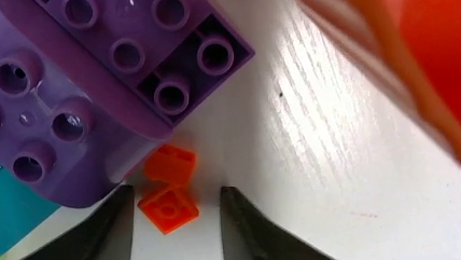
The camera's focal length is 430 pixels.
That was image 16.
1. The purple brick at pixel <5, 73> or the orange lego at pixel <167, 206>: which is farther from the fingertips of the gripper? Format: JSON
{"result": "purple brick"}
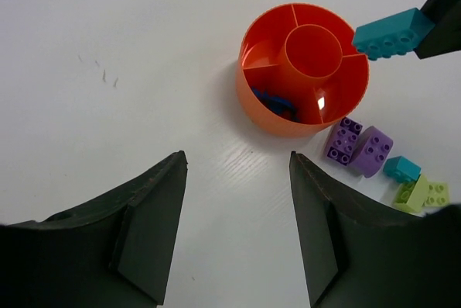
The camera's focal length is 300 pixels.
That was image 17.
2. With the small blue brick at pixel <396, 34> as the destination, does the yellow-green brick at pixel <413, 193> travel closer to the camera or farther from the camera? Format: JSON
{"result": "closer"}
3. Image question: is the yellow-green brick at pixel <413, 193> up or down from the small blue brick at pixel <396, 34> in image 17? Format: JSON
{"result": "down"}
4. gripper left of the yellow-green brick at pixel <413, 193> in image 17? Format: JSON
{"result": true}
